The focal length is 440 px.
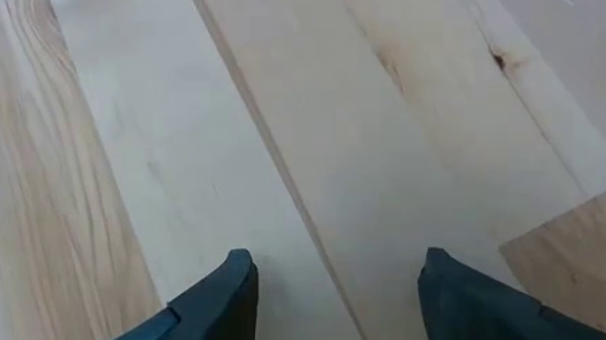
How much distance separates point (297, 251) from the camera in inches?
4.61

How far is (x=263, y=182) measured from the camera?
12.5 cm

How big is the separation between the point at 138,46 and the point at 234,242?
0.073m

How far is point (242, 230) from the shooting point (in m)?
0.120

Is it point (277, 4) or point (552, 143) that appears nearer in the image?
point (552, 143)

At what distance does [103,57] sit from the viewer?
141 millimetres

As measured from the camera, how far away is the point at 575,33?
0.142 meters

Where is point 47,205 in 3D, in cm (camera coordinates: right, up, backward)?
(-7.3, -1.0, -12.3)

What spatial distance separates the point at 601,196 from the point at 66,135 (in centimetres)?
15.6

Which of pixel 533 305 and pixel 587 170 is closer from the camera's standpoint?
pixel 533 305

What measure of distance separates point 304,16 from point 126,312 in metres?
0.105

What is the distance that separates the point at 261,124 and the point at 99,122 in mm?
50

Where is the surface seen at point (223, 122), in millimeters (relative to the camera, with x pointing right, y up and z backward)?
(-24, 14, -132)

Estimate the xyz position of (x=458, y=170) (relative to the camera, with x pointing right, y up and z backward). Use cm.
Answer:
(4.4, 0.0, -12.5)

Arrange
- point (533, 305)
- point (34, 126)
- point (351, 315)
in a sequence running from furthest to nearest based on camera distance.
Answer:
point (34, 126) > point (351, 315) > point (533, 305)

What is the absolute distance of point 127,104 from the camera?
135 mm

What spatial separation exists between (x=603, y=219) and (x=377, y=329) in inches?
2.75

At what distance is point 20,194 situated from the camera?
4.89 inches

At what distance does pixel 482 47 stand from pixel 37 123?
0.140m

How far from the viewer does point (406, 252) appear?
117 millimetres

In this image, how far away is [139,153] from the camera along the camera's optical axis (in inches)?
5.07

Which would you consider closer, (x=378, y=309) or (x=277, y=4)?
(x=378, y=309)

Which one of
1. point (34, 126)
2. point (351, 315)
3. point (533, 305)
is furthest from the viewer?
point (34, 126)
